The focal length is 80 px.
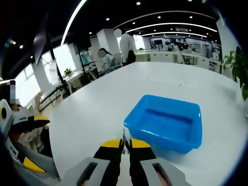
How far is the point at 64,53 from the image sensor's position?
2894mm

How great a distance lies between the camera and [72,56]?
328.8 cm

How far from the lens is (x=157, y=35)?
4.132m

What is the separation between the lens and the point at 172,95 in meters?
0.292

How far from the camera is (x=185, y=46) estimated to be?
3.028m

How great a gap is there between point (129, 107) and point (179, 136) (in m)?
0.192

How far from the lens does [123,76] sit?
0.609 m

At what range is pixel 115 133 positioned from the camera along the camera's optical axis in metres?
0.211

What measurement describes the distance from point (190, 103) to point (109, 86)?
445 millimetres

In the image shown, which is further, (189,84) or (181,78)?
(181,78)

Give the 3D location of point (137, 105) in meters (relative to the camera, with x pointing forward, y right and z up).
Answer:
(0.213, 0.032, -0.018)

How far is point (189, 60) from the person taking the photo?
10.202 ft

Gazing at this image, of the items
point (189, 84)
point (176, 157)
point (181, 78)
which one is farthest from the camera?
point (181, 78)

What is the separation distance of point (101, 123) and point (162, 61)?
8.645ft

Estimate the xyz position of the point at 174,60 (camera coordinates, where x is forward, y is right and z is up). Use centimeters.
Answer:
(213.6, 165.8, 129.4)

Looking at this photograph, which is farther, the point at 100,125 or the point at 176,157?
the point at 100,125

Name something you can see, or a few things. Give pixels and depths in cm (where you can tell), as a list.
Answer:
- container (166, 124): 19.5 cm
- tweezers (124, 140)

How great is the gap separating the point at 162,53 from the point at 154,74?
2.190m
